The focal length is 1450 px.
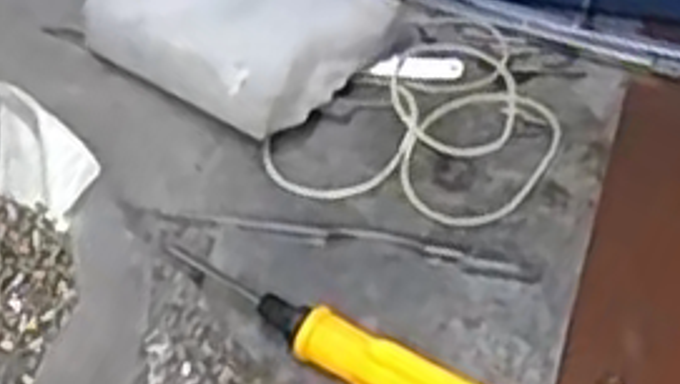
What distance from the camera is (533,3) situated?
478mm

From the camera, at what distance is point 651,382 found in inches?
15.04

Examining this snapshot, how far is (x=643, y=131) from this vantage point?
0.448 metres

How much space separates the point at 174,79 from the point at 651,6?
0.156 m

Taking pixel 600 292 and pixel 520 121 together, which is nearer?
pixel 600 292

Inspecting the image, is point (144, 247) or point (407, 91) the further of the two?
point (407, 91)

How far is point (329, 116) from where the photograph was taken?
450 mm

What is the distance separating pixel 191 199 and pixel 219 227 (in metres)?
0.015

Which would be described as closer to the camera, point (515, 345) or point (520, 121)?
point (515, 345)

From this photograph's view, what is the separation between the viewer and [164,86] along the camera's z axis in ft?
1.462

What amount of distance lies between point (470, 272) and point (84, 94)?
13.7 cm

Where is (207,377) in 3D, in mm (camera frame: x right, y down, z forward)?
(-34, 47, 372)

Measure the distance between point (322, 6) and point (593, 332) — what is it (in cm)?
12.4

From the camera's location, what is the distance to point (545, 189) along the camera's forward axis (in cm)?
43.1

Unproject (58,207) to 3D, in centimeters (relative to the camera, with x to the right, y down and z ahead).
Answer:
(-7.8, 0.4, 39.9)

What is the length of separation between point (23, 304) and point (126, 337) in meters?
0.040

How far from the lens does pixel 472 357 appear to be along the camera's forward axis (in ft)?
1.295

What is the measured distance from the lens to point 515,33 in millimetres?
468

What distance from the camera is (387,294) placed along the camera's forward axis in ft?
1.333

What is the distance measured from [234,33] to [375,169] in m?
0.058

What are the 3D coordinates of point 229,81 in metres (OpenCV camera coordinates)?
(-0.032, -0.032, 0.422)
